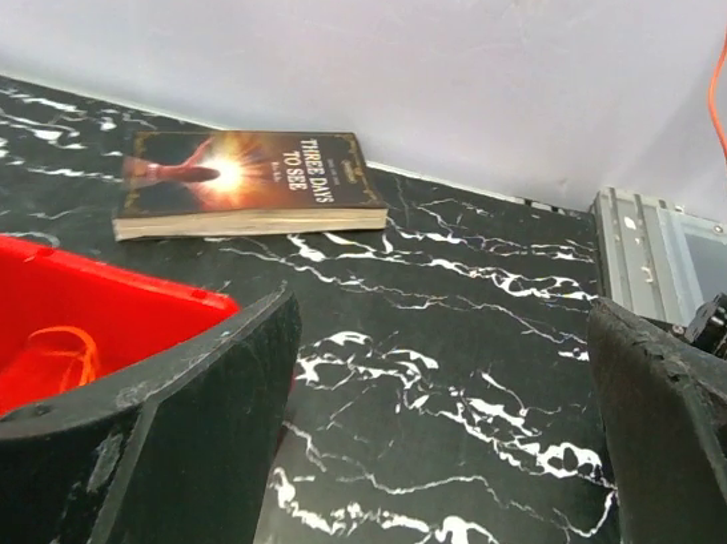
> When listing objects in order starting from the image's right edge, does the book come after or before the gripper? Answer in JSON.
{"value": "after"}
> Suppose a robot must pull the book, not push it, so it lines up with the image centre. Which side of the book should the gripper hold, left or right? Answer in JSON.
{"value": "right"}
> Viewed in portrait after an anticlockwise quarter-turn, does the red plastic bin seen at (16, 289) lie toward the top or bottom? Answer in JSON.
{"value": "bottom"}
